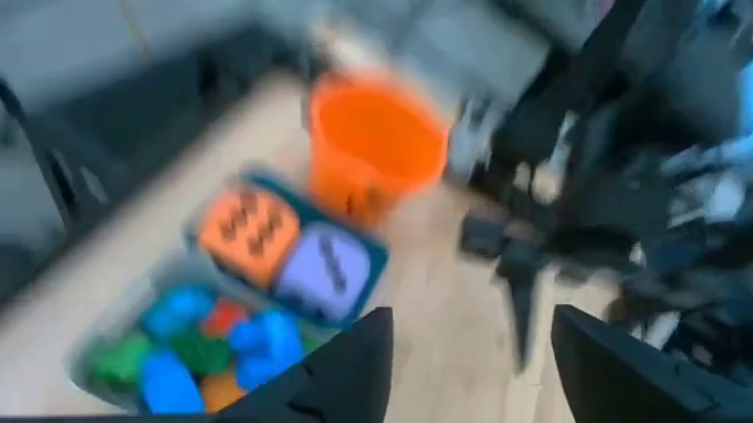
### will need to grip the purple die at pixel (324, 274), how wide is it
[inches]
3.1 inches

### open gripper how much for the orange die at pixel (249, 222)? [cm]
8.3 centimetres

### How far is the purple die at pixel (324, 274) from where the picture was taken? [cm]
43.0 centimetres

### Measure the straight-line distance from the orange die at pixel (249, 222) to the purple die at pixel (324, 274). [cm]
8.8 centimetres

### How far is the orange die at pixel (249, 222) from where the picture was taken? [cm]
42.1 centimetres

